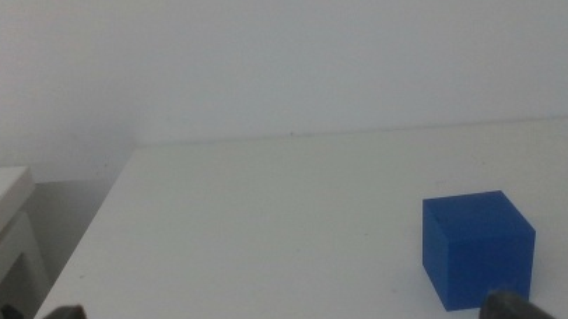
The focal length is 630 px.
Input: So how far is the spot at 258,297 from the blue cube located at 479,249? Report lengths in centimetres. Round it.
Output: Roughly 14 cm in a straight line.
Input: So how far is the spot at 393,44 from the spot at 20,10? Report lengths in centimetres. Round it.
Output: Roughly 36 cm in a straight line.
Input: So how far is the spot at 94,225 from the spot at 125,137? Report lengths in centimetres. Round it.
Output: Roughly 16 cm in a straight line.
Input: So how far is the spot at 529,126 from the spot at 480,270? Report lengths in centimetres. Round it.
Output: Roughly 29 cm in a straight line.
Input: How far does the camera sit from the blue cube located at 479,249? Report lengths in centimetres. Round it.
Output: Maybe 36 cm.
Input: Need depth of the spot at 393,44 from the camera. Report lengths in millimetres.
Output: Roughly 605 mm.
